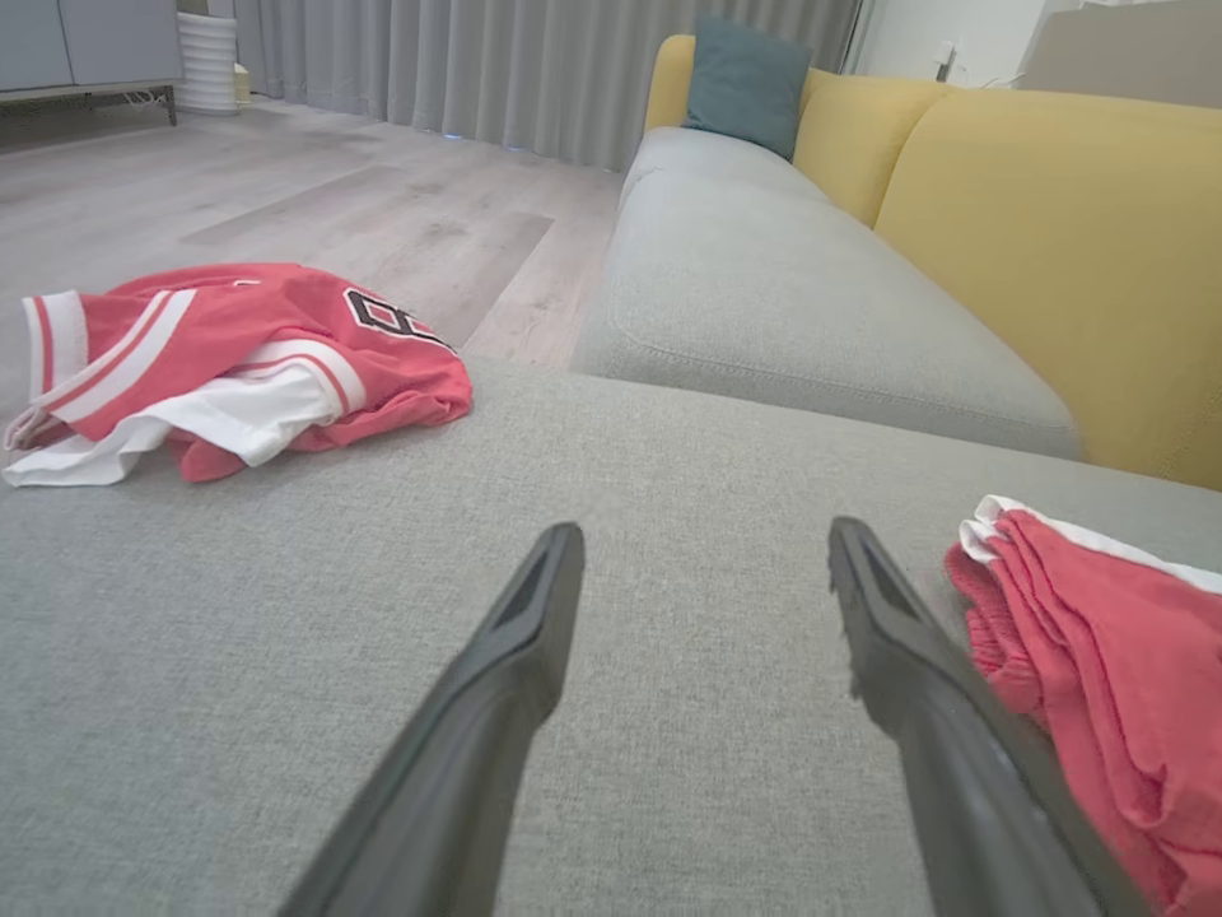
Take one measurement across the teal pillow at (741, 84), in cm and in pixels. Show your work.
True size ~ 44.4 cm
Opposite edges: (692, 69), (799, 103)
Size in the image = sqrt((799 - 692)**2 + (103 - 69)**2) = 112 px
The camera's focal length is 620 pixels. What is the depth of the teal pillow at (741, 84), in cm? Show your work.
Distance from the camera = focal length * true size / size in the image = 620 * 44.4 / 112 = 245.8 cm
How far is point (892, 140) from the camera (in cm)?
152.5
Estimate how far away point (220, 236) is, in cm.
146.9
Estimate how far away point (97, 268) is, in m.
1.197
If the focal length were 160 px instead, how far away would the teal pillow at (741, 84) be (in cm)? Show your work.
Distance from the camera = focal length * true size / size in the image = 160 * 44.4 / 112 = 63.4 cm
